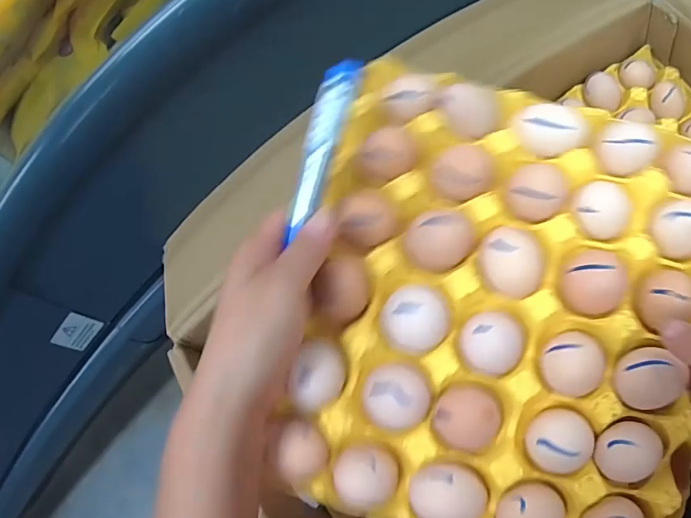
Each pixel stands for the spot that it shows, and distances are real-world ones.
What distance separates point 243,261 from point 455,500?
17.2 cm

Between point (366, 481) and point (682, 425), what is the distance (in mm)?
189

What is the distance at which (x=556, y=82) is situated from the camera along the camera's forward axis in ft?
1.49

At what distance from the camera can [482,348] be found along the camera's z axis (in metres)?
0.28

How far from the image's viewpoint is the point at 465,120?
13.16 inches

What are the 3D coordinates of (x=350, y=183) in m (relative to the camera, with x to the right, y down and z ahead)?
(0.002, -0.050, 0.346)

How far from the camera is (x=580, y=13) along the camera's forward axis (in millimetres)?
433

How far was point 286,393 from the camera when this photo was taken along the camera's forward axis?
28.1cm

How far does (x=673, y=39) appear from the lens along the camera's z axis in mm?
421

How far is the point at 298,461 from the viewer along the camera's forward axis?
0.29 metres

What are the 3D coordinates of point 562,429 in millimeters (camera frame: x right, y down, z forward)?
(121, 102, 266)

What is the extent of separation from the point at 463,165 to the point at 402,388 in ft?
0.47

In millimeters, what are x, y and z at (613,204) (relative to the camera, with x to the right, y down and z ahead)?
(167, -35, 288)

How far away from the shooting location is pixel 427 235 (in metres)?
0.31

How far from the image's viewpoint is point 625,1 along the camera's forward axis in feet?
1.39

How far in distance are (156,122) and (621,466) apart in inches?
20.29
